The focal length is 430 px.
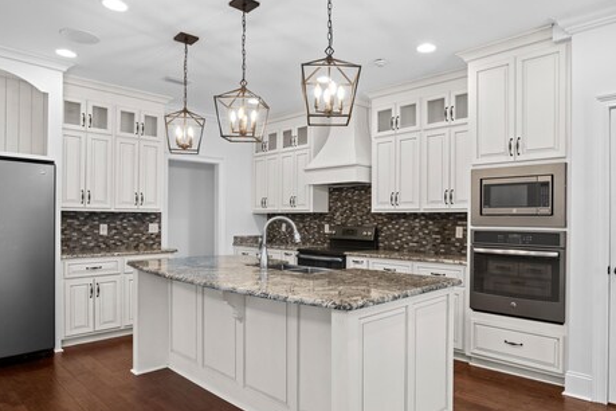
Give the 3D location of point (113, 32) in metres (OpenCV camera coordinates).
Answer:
(-1.52, -1.34, 3.64)

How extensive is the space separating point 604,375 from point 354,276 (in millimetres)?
1949

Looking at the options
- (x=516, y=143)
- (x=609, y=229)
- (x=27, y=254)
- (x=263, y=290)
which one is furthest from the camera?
(x=27, y=254)

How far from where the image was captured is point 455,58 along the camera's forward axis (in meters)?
3.94

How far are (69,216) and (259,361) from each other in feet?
11.4

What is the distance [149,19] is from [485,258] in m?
3.21

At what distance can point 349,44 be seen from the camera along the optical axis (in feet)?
12.2

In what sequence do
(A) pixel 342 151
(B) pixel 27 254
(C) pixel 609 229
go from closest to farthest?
(C) pixel 609 229 < (B) pixel 27 254 < (A) pixel 342 151

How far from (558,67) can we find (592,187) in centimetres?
95

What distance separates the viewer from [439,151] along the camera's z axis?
4.24 meters

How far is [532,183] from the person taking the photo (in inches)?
130

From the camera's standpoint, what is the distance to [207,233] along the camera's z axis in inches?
265

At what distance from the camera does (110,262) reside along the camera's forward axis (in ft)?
15.4

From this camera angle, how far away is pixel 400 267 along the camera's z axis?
4.21m

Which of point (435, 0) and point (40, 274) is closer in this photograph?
point (435, 0)

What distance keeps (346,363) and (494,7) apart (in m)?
2.61

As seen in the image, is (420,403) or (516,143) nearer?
(420,403)

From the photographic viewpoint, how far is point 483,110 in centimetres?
367

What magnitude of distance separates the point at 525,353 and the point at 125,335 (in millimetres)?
4093

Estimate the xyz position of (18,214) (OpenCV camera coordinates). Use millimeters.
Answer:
(-2549, 91, 4026)

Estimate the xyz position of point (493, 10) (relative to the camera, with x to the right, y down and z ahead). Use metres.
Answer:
(1.30, -1.35, 3.05)

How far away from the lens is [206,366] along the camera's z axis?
3169 mm

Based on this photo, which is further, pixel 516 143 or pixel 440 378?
pixel 516 143
